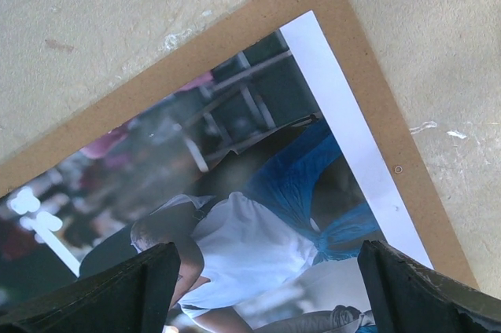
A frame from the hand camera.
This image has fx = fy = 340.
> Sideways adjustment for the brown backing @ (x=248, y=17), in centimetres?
Close to 1.0 cm left.
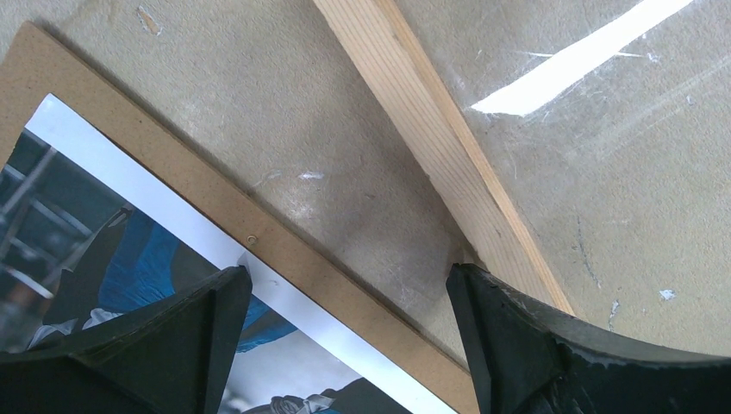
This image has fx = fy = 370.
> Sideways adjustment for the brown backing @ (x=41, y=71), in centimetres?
Close to 10.4 cm left.
